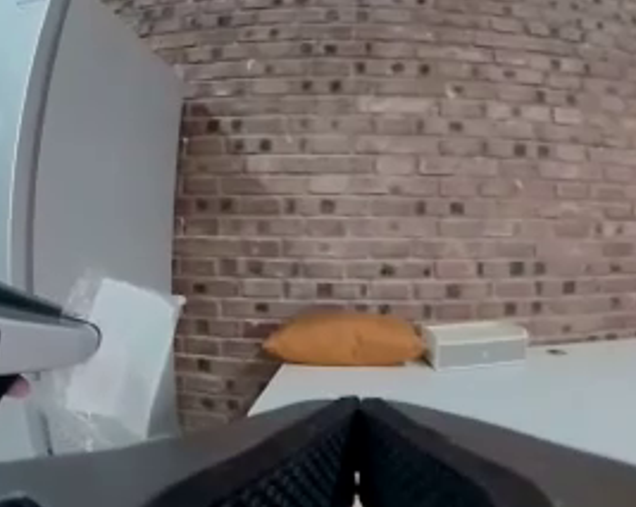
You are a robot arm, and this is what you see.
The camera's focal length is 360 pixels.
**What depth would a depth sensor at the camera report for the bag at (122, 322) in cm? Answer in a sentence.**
Seen from the camera, the bag at (122, 322) lies at a depth of 21.2 centimeters.

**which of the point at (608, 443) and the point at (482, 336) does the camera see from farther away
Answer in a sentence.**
Comparing the point at (482, 336) and the point at (608, 443), the more distant object is the point at (482, 336).

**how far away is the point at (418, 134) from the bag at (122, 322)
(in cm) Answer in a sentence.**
The direct distance between the bag at (122, 322) and the point at (418, 134) works out to 91.4 centimeters.

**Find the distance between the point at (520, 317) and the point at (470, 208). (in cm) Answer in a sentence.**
The distance separating the point at (520, 317) and the point at (470, 208) is roughly 35.2 centimeters.

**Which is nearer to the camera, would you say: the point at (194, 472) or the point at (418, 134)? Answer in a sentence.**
Between the point at (194, 472) and the point at (418, 134), the lens is nearest to the point at (194, 472).

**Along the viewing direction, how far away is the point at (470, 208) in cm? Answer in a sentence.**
The distance from the camera to the point at (470, 208) comes out to 93.8 centimeters.

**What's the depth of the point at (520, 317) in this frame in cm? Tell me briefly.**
The depth of the point at (520, 317) is 93.6 centimeters.

